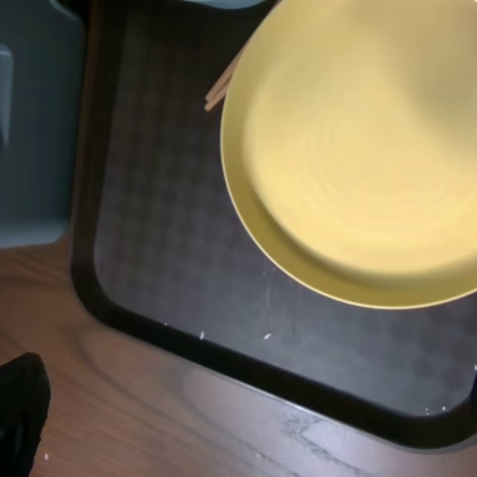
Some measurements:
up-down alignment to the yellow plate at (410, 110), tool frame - 3.6 cm up
